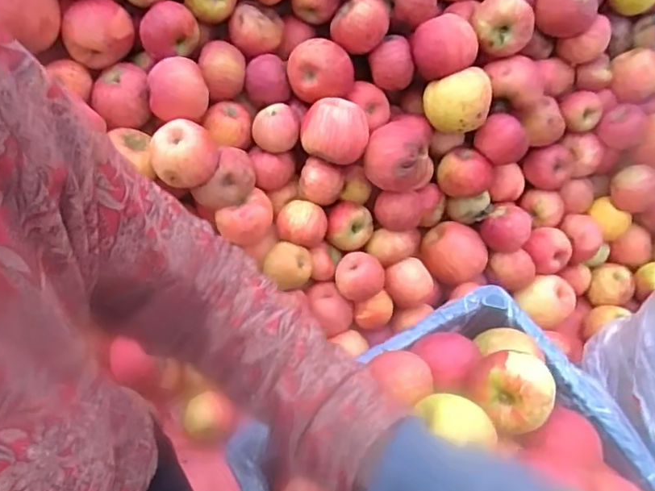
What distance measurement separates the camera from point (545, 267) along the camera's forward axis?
867 millimetres

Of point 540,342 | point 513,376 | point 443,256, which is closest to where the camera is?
point 513,376

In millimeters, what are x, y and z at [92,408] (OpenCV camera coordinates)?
(-119, 82, 266)

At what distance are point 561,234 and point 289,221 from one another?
0.428 metres

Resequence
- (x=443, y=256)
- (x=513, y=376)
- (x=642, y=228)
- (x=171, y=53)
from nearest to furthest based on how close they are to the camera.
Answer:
1. (x=513, y=376)
2. (x=171, y=53)
3. (x=443, y=256)
4. (x=642, y=228)

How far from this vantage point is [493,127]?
0.801 metres

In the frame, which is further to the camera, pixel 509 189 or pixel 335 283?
pixel 509 189

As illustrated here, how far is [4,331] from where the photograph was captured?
211 millimetres

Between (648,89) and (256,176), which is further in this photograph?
(648,89)

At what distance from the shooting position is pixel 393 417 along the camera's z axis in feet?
0.999

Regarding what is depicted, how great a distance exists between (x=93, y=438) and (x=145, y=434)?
0.671ft

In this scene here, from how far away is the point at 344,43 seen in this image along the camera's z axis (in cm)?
75.8

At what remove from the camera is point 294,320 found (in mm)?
360

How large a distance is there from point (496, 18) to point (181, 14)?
1.363 feet

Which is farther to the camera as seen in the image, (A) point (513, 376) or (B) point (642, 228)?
(B) point (642, 228)

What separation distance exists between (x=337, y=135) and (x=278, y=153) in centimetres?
10.6

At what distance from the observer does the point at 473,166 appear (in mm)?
806

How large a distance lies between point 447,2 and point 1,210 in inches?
30.60

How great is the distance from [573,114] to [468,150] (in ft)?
0.598

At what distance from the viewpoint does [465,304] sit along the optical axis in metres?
0.606

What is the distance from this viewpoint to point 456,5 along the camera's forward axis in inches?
31.97

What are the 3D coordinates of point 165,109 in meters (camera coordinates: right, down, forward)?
(-0.212, -0.177, 0.704)

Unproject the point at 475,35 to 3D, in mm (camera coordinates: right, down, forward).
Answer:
(194, -277, 743)
